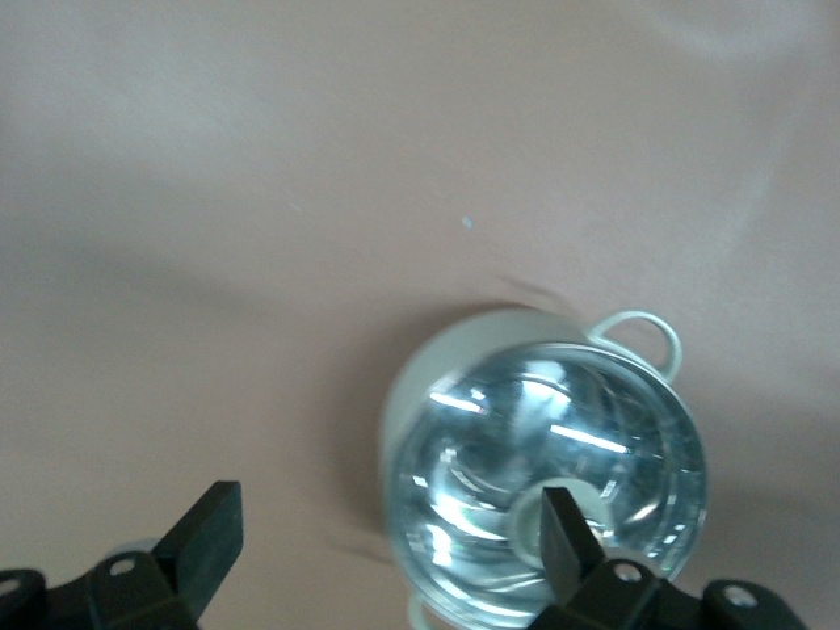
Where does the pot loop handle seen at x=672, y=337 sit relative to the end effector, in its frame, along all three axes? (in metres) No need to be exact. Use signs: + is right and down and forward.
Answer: (0.25, -0.02, 0.33)
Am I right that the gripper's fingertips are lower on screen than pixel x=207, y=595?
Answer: no
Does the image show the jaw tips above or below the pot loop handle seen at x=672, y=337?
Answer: below
